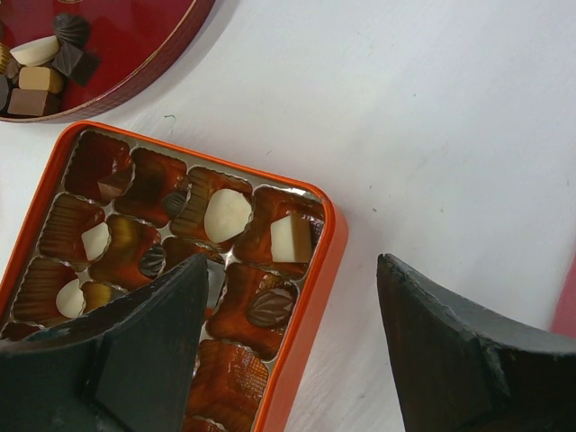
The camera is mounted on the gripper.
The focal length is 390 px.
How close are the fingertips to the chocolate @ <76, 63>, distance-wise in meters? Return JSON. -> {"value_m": 0.263}
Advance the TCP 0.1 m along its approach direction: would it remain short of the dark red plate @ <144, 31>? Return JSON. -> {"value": true}
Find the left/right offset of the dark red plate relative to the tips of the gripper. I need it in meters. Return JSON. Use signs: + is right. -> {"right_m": -0.117}
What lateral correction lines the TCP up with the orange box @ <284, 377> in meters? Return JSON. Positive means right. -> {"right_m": -0.004}
